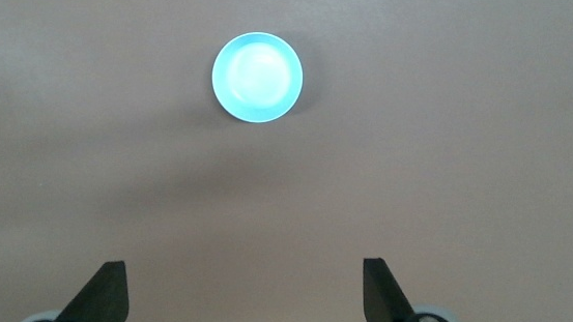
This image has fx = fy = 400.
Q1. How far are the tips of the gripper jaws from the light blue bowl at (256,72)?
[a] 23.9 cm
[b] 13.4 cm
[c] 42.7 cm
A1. [c] 42.7 cm

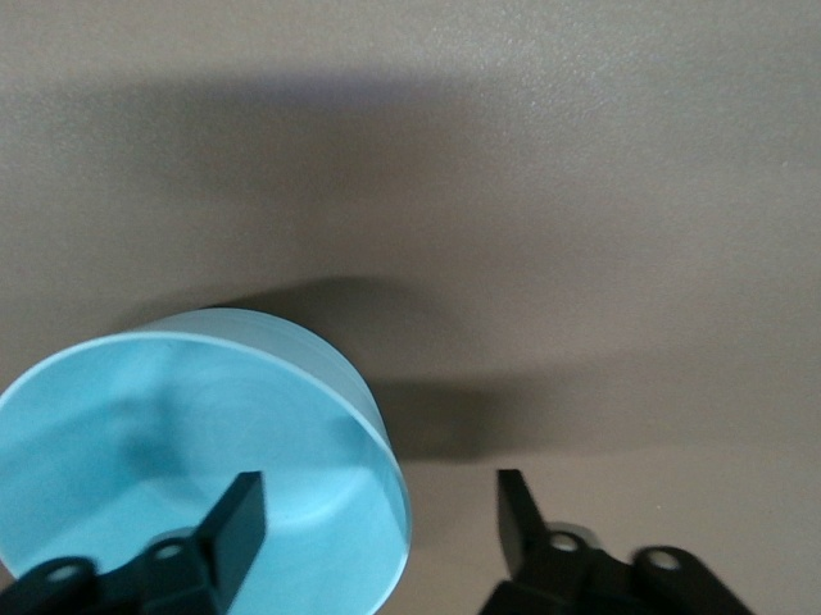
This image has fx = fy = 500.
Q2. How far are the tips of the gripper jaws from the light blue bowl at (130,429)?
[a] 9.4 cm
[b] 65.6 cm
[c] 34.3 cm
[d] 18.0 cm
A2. [a] 9.4 cm

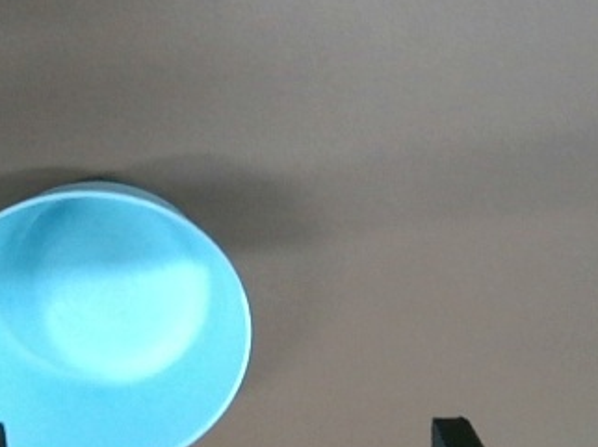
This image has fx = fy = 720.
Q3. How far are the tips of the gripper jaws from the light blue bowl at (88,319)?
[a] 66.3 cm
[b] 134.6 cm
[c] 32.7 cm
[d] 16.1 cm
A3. [d] 16.1 cm

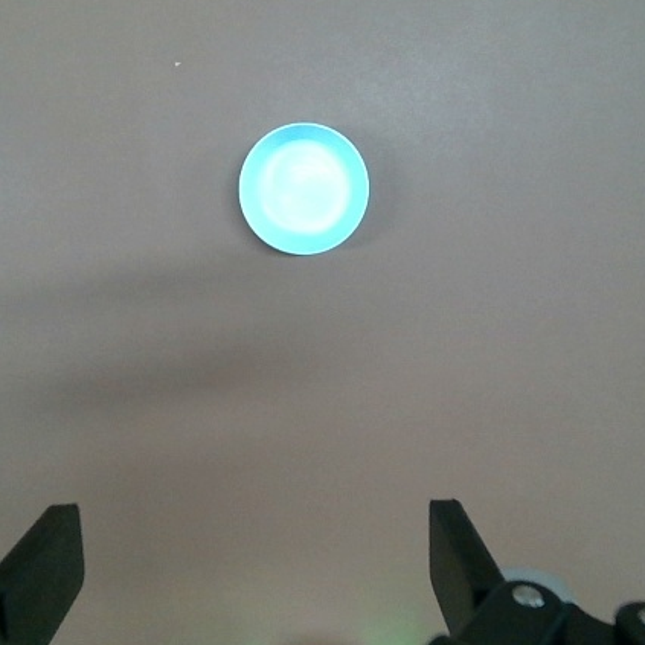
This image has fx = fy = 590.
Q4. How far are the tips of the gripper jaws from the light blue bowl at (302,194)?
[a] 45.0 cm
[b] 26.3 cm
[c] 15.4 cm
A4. [a] 45.0 cm

